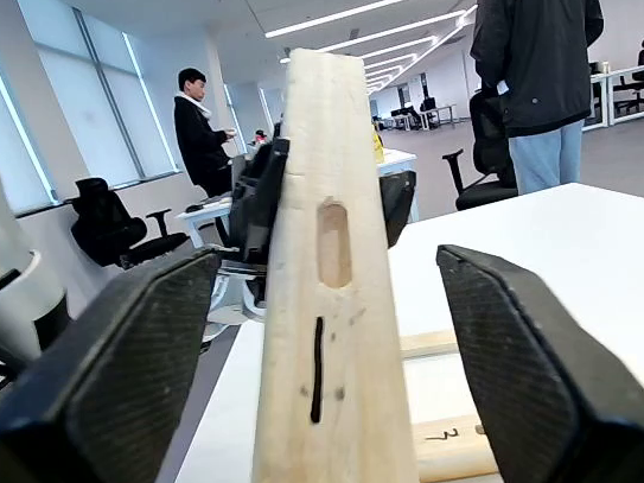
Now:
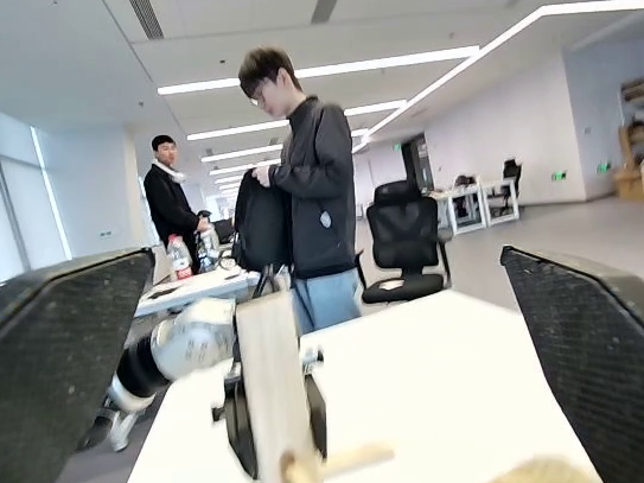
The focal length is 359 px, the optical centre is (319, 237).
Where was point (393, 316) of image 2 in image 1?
[504, 208]
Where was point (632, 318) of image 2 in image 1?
on the gripper
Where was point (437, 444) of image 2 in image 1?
hidden
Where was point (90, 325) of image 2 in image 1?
on the gripper
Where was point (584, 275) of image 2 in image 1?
on the gripper
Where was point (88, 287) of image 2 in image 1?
on the gripper
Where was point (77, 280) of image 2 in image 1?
on the gripper
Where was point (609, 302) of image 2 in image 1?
on the gripper
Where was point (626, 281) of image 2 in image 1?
on the gripper
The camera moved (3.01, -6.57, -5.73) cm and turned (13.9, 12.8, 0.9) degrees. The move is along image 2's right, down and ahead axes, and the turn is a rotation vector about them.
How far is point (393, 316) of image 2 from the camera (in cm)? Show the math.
In image 1: (504, 208)
Lens distortion: small
Without the rotation = (504, 208) rotated by (-13.9, -12.8, -0.9) degrees = (413, 293)
Parallax in y = 293 - 316 = -23 px
Pixels from centre = 293 - 237 = 56 px
Depth = (focal length × move down - pixels from centre × move ahead) / parallax = (359 × (-6.57) - 56 × (-5.73)) / (-23) = (-2358.63 - (-320.88)) / (-23) = -2037.75 / (-23) = 88.6 cm
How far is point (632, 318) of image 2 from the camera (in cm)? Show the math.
In image 1: it moves with the camera, so can't triangulate
Estimated depth ≈ 5.7 cm
